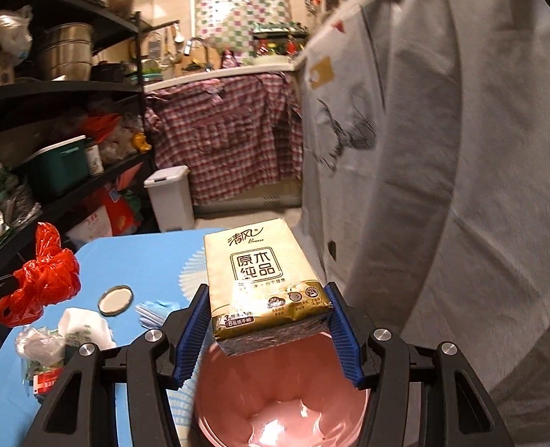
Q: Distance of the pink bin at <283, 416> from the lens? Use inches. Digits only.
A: 16.1
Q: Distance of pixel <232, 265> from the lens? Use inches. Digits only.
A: 4.7
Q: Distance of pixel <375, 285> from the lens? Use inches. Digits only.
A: 13.1
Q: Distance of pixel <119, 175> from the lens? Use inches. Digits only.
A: 32.8
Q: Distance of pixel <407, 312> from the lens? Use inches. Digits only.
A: 11.8
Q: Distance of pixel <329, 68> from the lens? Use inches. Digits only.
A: 16.1
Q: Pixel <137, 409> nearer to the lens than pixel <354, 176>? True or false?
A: true
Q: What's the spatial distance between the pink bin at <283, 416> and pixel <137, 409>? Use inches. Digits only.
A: 21.0
